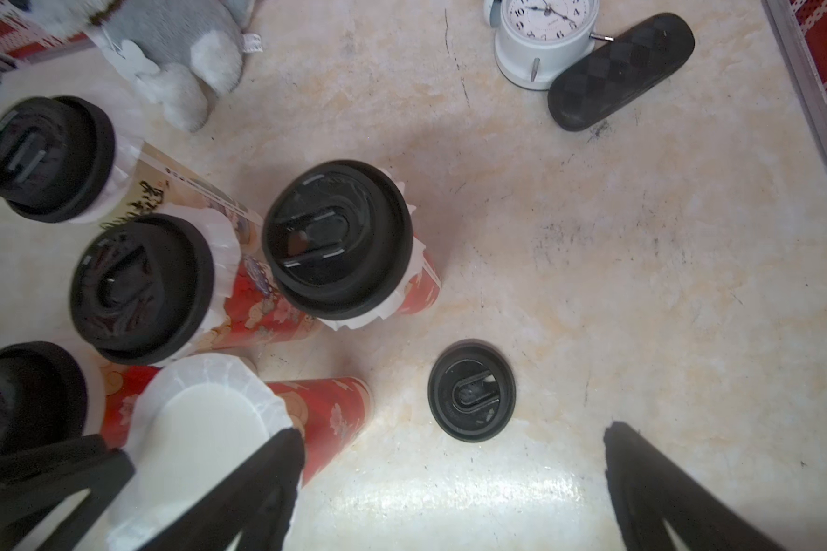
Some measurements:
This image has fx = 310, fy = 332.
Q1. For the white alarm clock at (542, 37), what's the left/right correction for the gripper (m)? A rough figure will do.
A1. 0.10 meters right

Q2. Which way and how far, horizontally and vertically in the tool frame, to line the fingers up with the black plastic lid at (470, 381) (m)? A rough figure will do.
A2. 0.02 meters right, 0.14 meters down

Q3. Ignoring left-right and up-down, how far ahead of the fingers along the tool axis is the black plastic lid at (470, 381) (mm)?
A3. about 172 millimeters

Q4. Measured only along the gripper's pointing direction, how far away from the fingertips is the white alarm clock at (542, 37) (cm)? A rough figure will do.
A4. about 35 centimeters

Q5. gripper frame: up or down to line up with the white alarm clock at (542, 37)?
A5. up

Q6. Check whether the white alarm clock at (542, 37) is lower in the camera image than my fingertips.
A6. no

